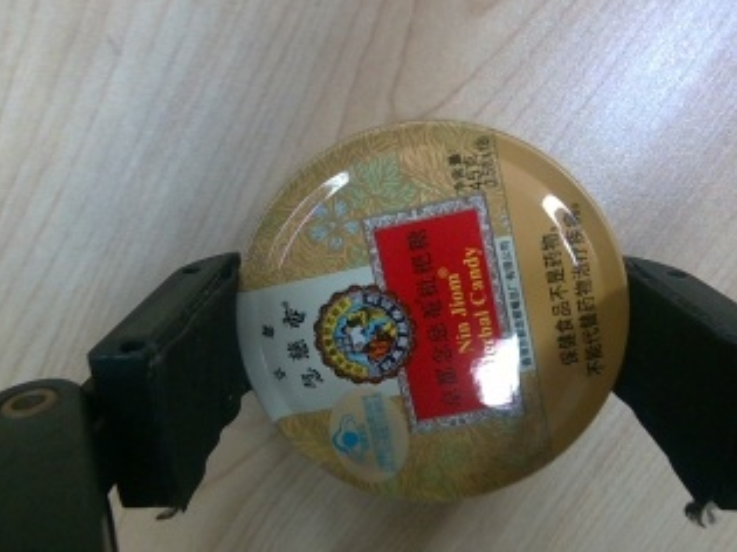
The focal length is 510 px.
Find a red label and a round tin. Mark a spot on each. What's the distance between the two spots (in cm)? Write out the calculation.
Red label: pixel (431, 249), depth: about 8.2 cm
Round tin: pixel (431, 300), depth: about 8.3 cm
Difference across the image: about 0.8 cm
Depth difference = 8.3 - 8.2 = 0.1 cm
Distance = sqrt(difference across the image^2 + depth difference^2) = sqrt(0.8^2 + 0.1^2) = 0.8 cm
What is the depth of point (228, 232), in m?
0.113
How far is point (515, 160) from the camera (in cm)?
8.0
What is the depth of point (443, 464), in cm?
8.6
